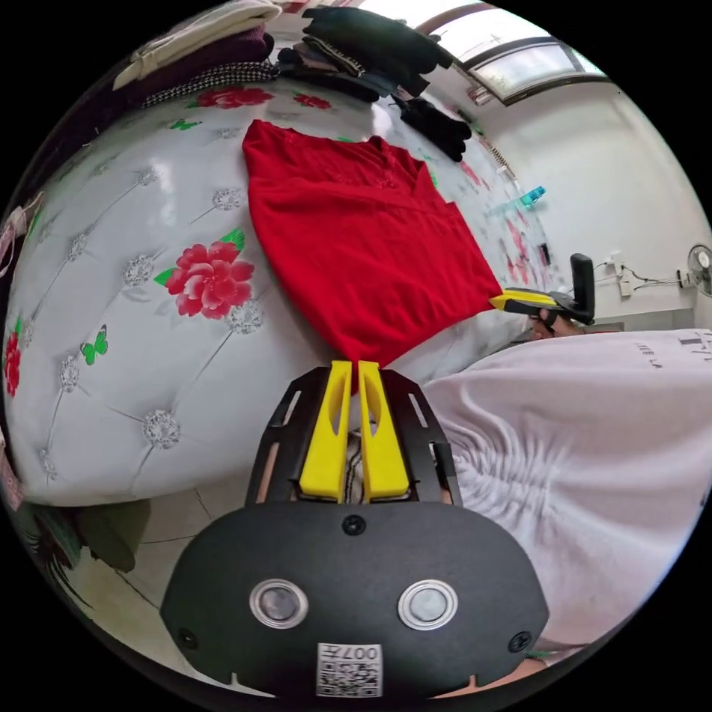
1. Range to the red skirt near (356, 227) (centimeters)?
approximately 21 centimeters
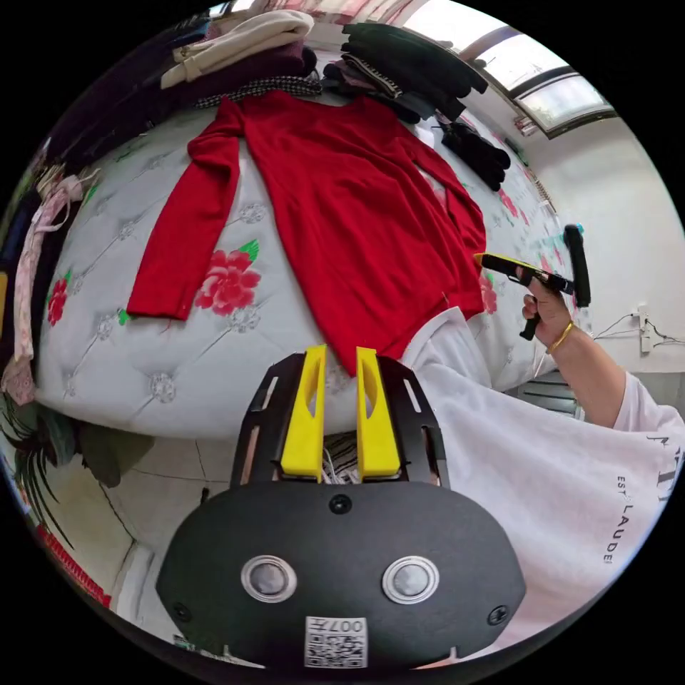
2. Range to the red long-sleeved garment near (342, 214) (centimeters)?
approximately 21 centimeters
